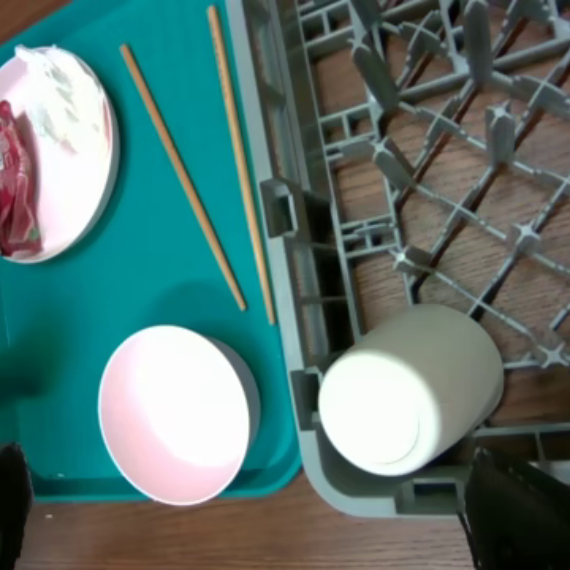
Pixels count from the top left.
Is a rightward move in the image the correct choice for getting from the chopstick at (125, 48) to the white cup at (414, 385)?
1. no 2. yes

2

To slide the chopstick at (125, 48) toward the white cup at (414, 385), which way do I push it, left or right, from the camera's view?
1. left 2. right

2

